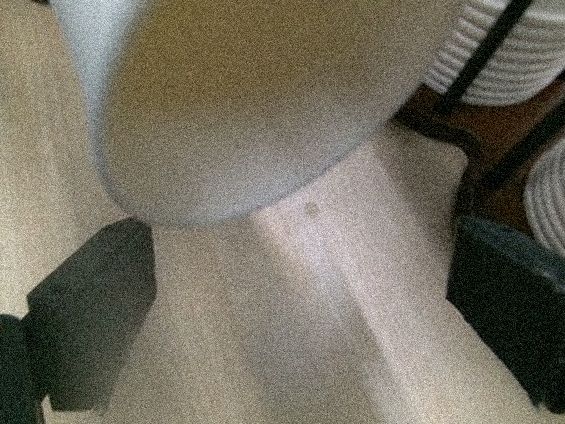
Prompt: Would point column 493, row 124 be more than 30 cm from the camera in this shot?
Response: no

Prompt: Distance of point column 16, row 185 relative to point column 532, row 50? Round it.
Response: The straight-line distance between point column 532, row 50 and point column 16, row 185 is 21 cm.

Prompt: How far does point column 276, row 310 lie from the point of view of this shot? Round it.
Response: From the look of it, point column 276, row 310 is 14 cm from the camera.

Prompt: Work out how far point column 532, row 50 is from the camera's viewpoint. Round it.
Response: Point column 532, row 50 is at a depth of 14 cm.

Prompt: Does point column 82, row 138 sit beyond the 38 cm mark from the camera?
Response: no

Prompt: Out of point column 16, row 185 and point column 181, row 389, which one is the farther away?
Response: In this photo, of point column 16, row 185 and point column 181, row 389, the more distant one is point column 16, row 185.

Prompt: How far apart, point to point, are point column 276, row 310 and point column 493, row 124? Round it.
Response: The segment joining point column 276, row 310 and point column 493, row 124 has a length of 12 cm.

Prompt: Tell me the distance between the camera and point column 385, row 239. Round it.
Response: Relative to the camera, point column 385, row 239 sits at a depth of 15 cm.

